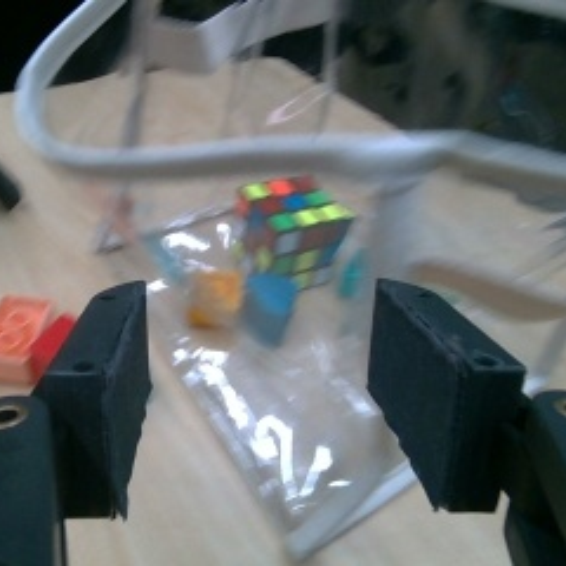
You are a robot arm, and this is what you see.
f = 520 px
Input: If tape were laid horizontally from the left edge of the picture, which would it reach only using more tape, the teal hollow plastic block at 270,303 or the orange block at 20,319?
Output: the teal hollow plastic block
Input: Compared with the left side of the image, does the right side show more or less of the orange block at 20,319?
Output: less
